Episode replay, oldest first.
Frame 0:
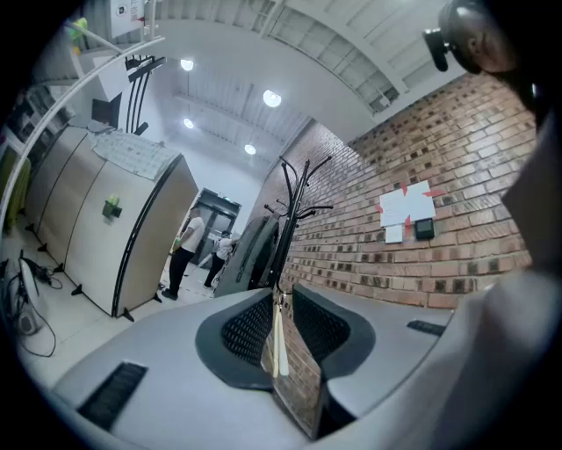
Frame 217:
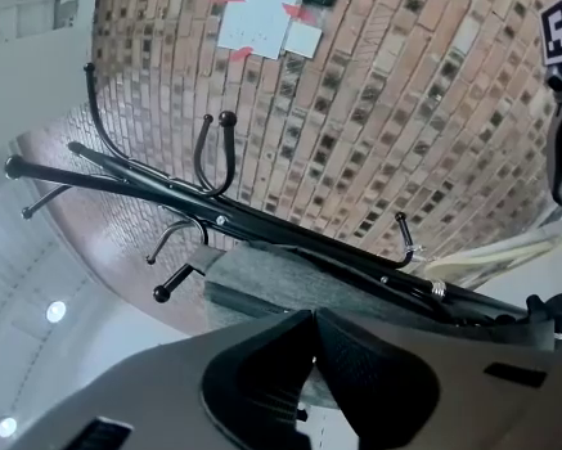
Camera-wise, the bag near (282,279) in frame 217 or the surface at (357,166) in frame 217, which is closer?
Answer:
the bag near (282,279) in frame 217
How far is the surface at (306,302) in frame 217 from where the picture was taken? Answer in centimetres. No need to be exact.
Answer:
roughly 13 centimetres
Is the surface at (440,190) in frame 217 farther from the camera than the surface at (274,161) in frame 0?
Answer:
nope
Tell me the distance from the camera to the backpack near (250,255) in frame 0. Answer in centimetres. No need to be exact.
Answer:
roughly 39 centimetres
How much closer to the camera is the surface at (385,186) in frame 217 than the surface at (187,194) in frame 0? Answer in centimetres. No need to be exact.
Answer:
76 centimetres
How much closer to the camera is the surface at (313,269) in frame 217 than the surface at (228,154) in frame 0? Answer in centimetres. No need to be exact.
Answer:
445 centimetres
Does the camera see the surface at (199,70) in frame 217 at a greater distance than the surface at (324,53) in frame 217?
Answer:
yep
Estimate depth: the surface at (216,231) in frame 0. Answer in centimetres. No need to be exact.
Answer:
roughly 432 centimetres
